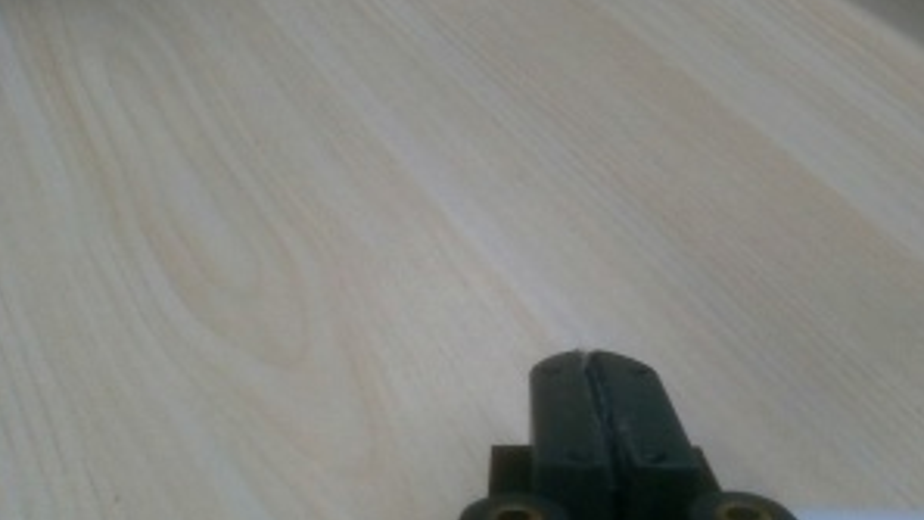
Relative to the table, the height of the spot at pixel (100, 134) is 0.000 metres.
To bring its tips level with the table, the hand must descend 0.025 metres.
